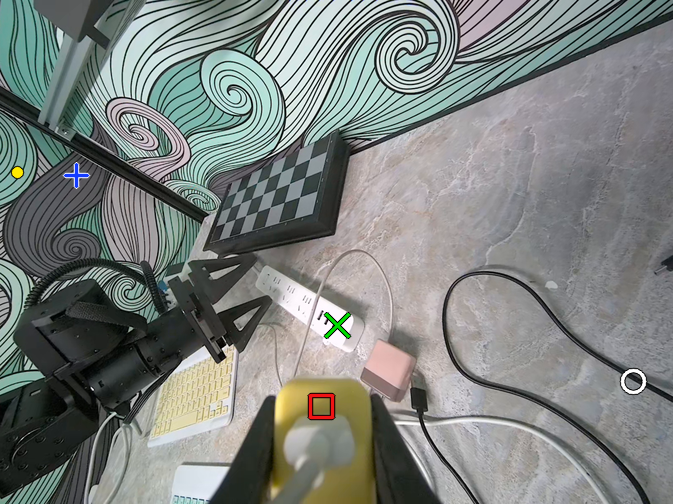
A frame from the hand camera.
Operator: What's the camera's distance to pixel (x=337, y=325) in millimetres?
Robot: Around 357 millimetres
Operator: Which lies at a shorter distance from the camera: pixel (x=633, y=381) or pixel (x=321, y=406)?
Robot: Pixel (x=321, y=406)
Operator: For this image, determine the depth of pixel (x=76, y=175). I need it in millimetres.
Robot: Around 636 millimetres
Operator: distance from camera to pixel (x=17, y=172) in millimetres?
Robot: Around 555 millimetres
